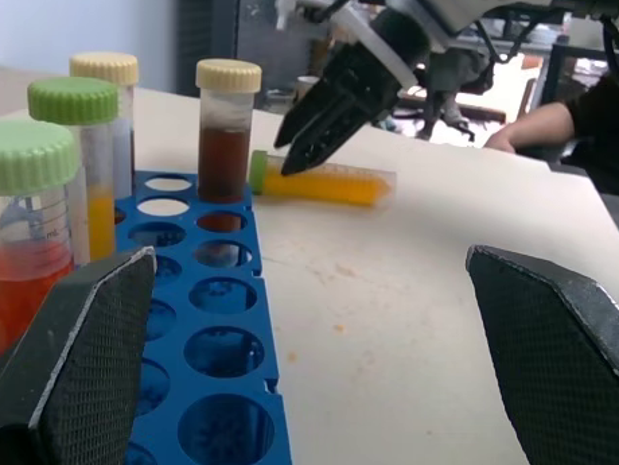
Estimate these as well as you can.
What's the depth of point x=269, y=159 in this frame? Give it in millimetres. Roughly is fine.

About 422mm.

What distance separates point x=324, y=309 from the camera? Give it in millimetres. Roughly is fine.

Point x=324, y=309 sits about 294mm away.

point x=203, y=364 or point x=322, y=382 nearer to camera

Point x=203, y=364, I think.

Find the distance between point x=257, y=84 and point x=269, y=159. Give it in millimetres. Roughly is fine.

I'd say 146mm.

